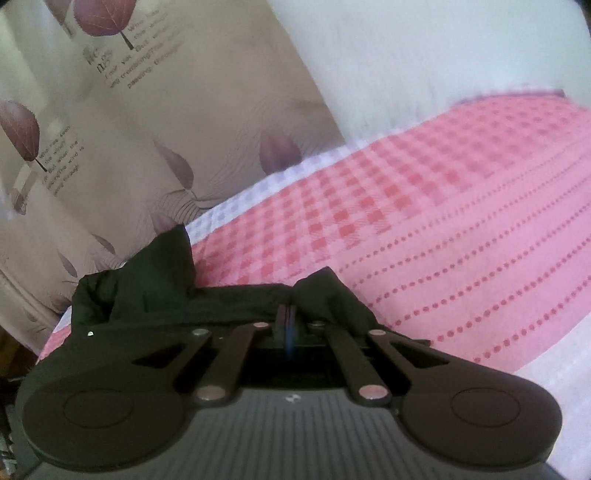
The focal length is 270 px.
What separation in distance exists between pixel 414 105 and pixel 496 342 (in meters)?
0.347

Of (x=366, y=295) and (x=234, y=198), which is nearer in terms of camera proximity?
(x=366, y=295)

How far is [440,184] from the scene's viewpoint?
19.4 centimetres

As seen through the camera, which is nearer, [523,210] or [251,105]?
[523,210]

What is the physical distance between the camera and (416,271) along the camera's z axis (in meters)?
0.148

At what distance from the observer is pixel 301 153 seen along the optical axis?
0.377 meters

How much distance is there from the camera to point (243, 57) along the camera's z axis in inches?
11.11

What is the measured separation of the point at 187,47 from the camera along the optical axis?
0.259 m

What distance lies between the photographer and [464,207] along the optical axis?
162 millimetres

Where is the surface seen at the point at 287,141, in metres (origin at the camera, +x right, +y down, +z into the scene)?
(-0.010, -0.154, 0.365)

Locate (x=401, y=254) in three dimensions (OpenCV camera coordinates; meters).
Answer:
(0.068, 0.002, 0.164)

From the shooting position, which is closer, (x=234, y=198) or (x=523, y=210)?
(x=523, y=210)

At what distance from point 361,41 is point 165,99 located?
274mm

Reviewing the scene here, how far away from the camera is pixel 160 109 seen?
0.309 m

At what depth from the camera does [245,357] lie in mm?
73

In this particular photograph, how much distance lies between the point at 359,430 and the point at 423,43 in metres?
0.422

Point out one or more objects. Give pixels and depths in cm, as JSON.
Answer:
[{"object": "pale wall", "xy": [424, 48], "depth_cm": 27.0}]

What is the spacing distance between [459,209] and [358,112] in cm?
24.2
